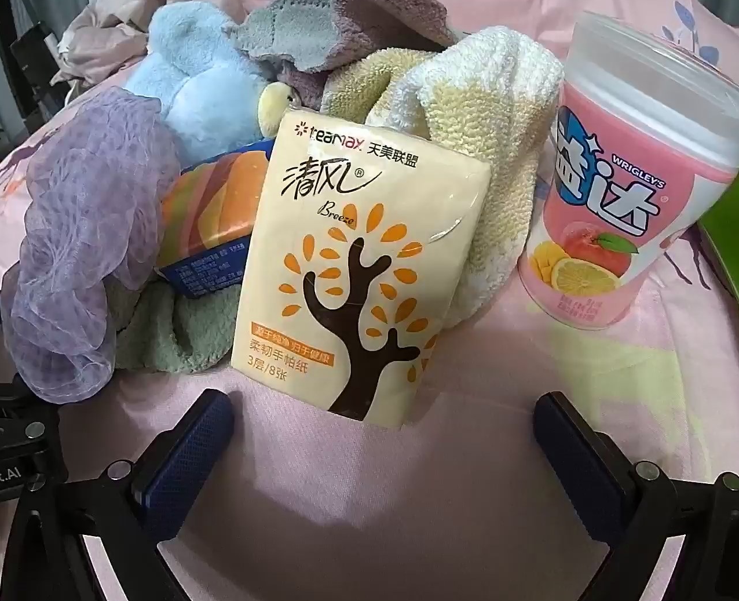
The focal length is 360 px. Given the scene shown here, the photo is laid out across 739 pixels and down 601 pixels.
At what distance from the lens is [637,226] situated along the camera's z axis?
8.0 cm

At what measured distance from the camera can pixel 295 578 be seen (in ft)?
0.24

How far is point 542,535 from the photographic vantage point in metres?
0.08

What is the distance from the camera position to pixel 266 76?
13.5 centimetres

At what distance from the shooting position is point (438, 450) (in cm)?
9.6

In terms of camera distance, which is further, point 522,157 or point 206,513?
point 522,157

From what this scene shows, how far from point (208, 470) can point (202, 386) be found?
0.106 feet

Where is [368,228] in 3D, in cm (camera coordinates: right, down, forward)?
(0.0, -1.5, 7.6)

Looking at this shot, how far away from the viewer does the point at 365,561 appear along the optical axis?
0.08 meters

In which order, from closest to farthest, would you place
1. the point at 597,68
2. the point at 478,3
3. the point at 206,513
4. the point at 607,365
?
the point at 597,68, the point at 206,513, the point at 607,365, the point at 478,3

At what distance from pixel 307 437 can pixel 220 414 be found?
0.03 m

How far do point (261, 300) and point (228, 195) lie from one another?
0.143 feet

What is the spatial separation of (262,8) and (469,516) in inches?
8.60

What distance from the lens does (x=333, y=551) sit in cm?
7.9

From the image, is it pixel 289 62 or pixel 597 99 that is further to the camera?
pixel 289 62

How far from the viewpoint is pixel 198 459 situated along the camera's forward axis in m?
0.08

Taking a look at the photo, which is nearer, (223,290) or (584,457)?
(584,457)

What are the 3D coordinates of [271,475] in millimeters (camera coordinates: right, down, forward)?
(-29, 50, 92)

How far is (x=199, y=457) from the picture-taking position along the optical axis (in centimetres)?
8.0

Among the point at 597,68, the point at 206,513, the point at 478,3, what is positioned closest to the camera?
the point at 597,68

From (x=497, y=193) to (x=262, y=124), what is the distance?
10.3 cm

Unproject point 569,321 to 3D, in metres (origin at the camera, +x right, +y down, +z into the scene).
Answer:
(0.075, 0.008, 0.119)
